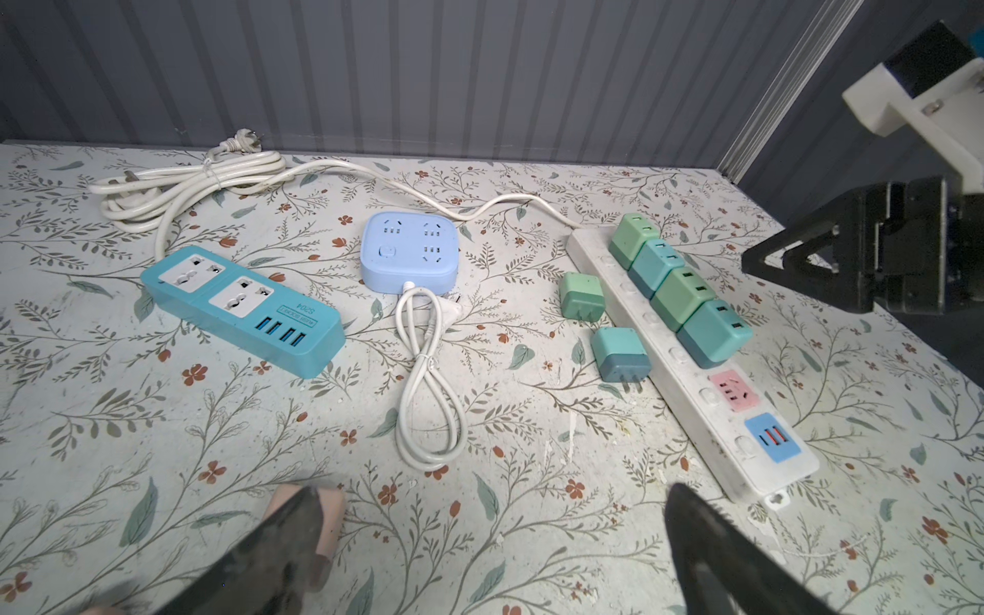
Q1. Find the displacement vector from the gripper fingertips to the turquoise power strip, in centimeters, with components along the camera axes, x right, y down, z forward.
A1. (-16.4, -3.8, 17.6)

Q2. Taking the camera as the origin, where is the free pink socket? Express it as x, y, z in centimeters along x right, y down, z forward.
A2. (21.7, 6.8, 31.1)

